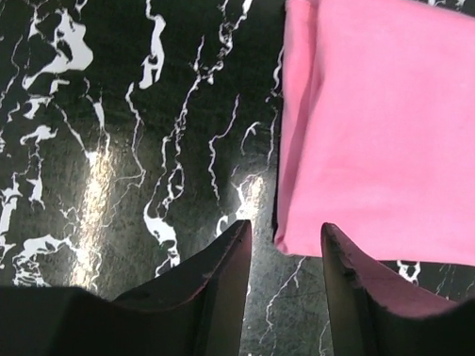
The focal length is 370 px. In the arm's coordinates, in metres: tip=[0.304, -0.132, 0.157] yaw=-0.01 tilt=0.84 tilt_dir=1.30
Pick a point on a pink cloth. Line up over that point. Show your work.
Pink cloth: pixel (417, 113)
Going straight down, the gripper lands at: (237, 197)
Error right in the image ~ 0.136 m
Error up in the image ~ 0.067 m
Image right, in the arm's axes = (cos(yaw), sin(yaw)) = (cos(-0.01), sin(-0.01)) = (1.000, -0.010)
Image up, in the arm's axes = (-sin(yaw), cos(yaw)) = (0.010, 1.000)
Move = error right * image right + error up * image up = 0.136 * (1.000, -0.010) + 0.067 * (0.010, 1.000) = (0.137, 0.066) m
Goal = tip + move = (0.304, -0.132) + (0.137, 0.066) = (0.441, -0.066) m
Length of the move = sqrt(0.137**2 + 0.066**2) = 0.152 m
Lined up before the move (within 0.02 m)? 0.152 >= 0.02, so no
